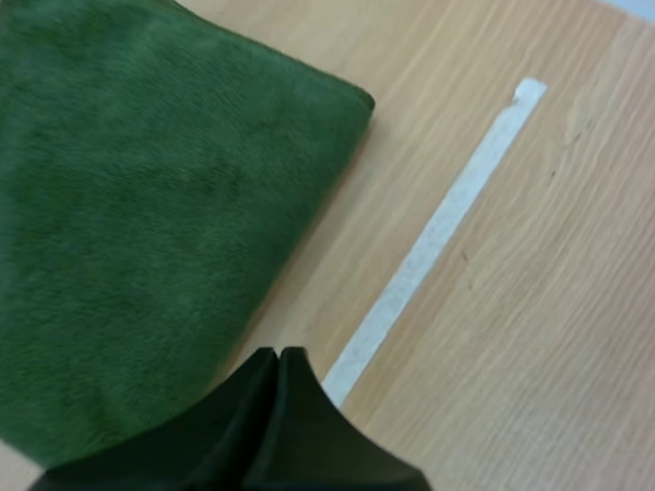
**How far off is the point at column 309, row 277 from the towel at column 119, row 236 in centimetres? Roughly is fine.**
roughly 8 cm

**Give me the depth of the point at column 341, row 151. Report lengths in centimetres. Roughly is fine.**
roughly 18 cm

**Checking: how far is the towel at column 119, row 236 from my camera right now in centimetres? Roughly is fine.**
roughly 17 cm

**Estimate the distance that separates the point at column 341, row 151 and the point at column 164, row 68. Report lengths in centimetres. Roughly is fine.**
roughly 8 cm

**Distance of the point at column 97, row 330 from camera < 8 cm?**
no

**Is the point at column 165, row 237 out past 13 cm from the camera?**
yes

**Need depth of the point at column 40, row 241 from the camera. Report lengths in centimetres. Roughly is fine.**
roughly 18 cm

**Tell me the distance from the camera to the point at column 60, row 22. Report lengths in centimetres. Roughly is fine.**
roughly 20 cm

